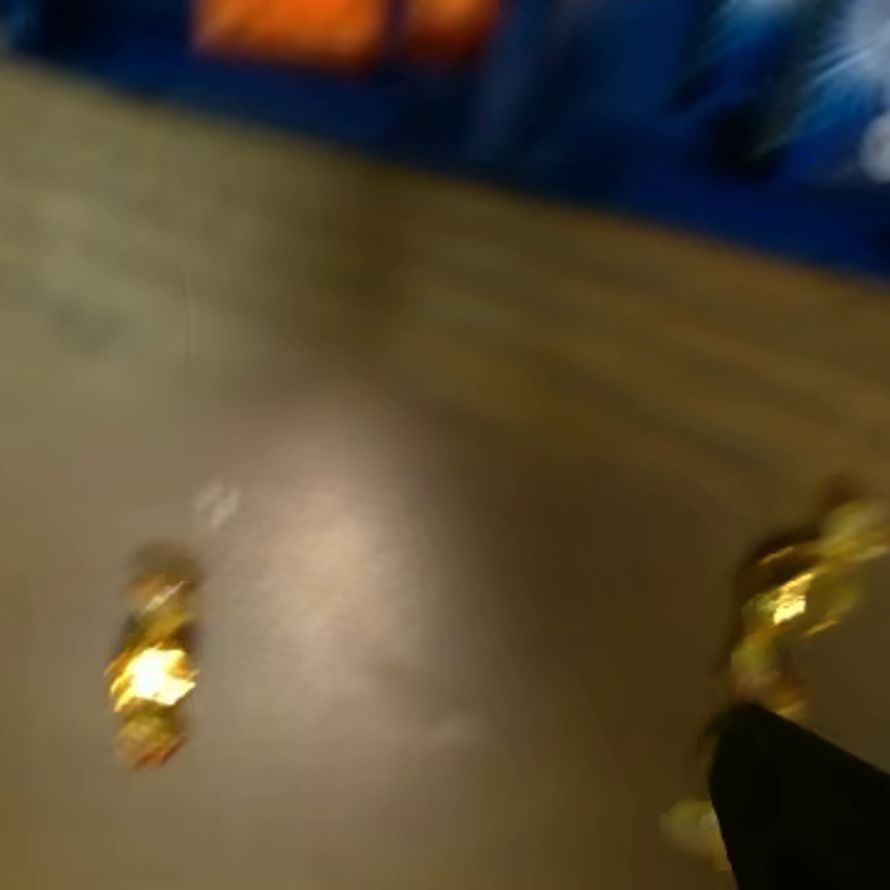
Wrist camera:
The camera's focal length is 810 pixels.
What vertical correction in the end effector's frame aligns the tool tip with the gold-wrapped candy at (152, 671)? Down 8.4 centimetres
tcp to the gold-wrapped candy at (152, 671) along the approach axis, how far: 9.2 centimetres
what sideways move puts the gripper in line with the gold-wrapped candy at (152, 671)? Left 5.2 centimetres
